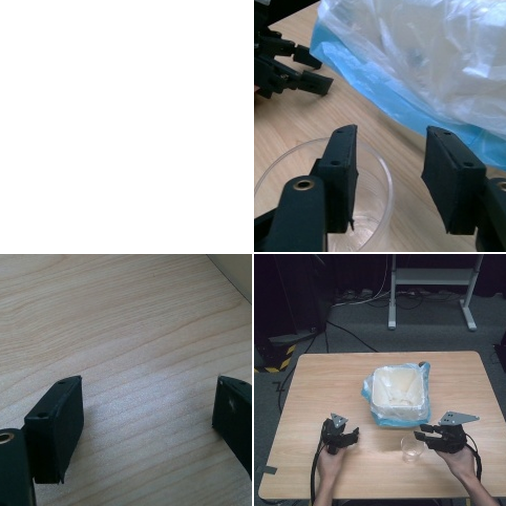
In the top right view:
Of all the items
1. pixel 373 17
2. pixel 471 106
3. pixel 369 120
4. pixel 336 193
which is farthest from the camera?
pixel 369 120

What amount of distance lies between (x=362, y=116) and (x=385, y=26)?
0.14 metres

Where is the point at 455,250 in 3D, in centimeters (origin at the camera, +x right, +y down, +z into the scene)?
(5.4, 8.9, 17.4)

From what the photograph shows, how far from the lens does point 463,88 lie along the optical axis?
0.12m

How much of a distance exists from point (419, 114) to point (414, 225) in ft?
0.31

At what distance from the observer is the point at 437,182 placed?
9.2 centimetres

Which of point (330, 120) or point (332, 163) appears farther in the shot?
point (330, 120)

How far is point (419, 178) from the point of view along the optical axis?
214 millimetres

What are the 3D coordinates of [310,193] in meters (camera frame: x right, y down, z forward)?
(-0.019, 0.018, 0.065)

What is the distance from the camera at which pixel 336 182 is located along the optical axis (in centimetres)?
7.4

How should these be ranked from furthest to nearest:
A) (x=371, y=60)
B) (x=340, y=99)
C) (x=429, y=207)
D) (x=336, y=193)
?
(x=340, y=99) → (x=429, y=207) → (x=371, y=60) → (x=336, y=193)

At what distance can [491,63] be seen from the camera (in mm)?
100

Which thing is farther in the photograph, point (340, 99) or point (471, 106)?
point (340, 99)

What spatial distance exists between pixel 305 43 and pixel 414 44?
0.34m

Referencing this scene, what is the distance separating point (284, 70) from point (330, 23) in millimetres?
122

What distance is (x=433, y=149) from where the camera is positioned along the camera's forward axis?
97 mm

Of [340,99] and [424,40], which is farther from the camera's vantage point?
[340,99]

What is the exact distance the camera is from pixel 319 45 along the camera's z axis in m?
0.18

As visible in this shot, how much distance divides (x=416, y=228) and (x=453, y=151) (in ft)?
0.41

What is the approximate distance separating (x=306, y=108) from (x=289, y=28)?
246mm

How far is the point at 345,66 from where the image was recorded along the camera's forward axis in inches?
6.78

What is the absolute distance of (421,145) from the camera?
0.776 feet

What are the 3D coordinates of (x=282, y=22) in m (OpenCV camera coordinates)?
(-0.198, -0.212, 0.490)
